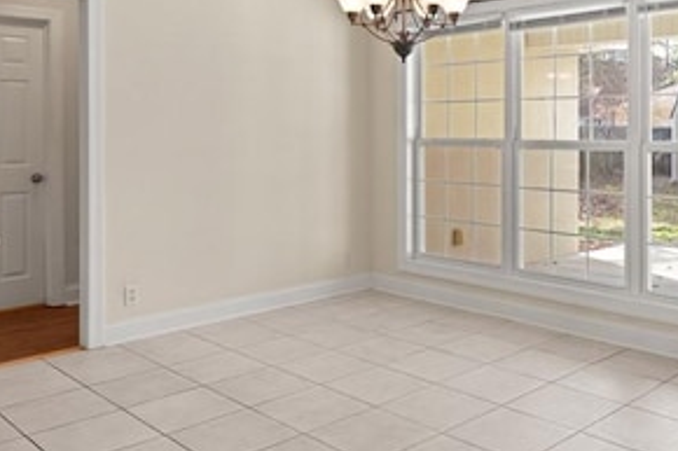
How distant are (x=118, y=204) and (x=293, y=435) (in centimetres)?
205

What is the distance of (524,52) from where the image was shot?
4.75 meters

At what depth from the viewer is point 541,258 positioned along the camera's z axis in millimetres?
4812

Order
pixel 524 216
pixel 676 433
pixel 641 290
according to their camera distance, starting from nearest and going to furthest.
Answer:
1. pixel 676 433
2. pixel 641 290
3. pixel 524 216

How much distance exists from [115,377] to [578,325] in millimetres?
2645

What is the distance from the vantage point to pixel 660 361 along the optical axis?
13.0 ft

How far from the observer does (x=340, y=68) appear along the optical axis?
219 inches

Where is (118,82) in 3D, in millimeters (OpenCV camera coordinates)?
(-1294, -862, 4492)

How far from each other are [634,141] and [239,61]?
262 centimetres

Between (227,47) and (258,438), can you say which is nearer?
(258,438)

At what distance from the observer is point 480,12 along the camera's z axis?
4.89m

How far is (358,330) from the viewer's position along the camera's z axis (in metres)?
4.74

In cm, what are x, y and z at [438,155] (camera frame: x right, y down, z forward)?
(76, -54, 549)

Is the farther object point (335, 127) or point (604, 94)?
point (335, 127)

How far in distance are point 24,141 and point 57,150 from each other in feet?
0.75

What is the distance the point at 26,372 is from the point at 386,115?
9.73ft

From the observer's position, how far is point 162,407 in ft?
11.8

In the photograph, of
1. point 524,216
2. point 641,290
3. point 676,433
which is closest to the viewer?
point 676,433

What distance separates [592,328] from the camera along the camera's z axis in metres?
4.40

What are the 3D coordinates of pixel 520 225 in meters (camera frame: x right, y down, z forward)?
(1.24, 0.00, 4.91)

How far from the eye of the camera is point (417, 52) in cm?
553

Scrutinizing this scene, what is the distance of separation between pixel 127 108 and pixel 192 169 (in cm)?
58

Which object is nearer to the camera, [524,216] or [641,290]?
[641,290]
